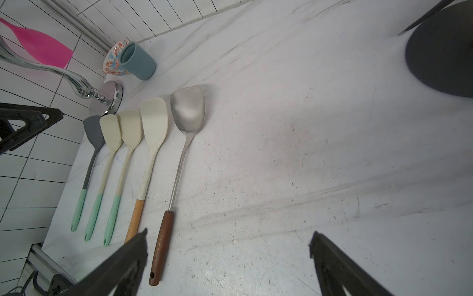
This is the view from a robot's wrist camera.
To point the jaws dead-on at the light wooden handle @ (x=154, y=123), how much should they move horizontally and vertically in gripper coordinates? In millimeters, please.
Left by 186 millimeters and down by 43 millimeters.
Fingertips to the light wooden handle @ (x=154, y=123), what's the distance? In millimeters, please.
375 millimeters.
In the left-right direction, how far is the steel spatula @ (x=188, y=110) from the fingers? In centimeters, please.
Left by 9.5 centimeters.
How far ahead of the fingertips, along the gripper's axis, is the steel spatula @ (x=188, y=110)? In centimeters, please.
29.9 centimeters.
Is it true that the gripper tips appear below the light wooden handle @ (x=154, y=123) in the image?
Yes.
